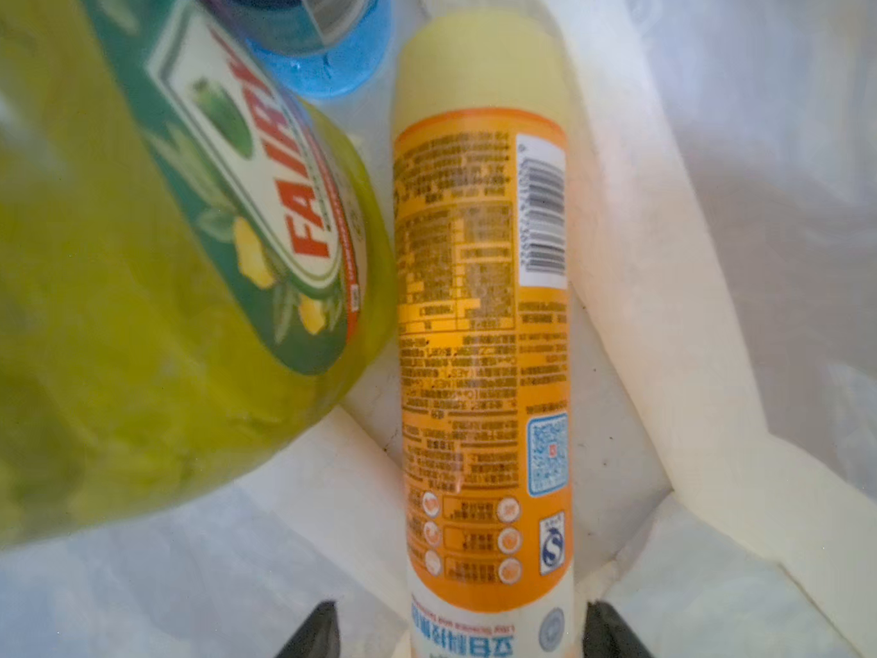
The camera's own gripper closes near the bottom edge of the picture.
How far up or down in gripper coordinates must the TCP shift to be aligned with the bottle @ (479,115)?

Up: 0.09 meters.

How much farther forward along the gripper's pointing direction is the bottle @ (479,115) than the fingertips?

Roughly 0.06 meters.

